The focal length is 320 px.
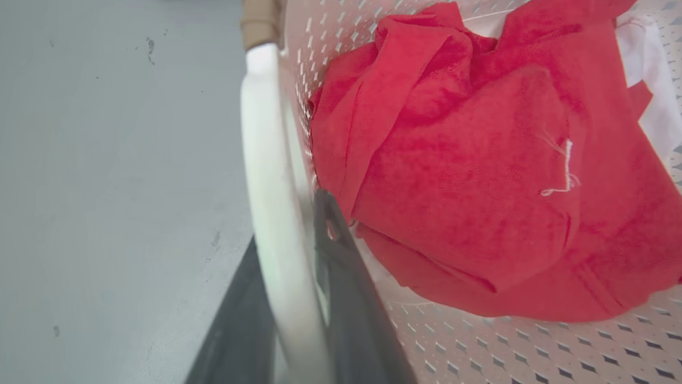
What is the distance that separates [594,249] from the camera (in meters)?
0.219

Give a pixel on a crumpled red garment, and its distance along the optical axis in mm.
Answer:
[482, 182], 190 mm

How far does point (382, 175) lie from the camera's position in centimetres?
19.6

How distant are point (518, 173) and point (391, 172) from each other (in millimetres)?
70

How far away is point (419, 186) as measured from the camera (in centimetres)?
19.2

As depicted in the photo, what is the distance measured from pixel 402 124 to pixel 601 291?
0.163 m

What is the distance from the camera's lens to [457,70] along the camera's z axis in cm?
20.7

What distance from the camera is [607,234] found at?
21.7cm

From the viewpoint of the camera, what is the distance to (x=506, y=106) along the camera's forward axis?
0.198m

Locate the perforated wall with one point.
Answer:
[548,373]

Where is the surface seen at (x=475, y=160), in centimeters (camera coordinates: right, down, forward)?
(7.7, -1.8, 19.2)

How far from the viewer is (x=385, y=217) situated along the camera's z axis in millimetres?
193

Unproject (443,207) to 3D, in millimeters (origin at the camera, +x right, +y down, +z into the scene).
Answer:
(58, 8, 188)

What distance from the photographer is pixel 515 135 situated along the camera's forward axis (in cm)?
19.2
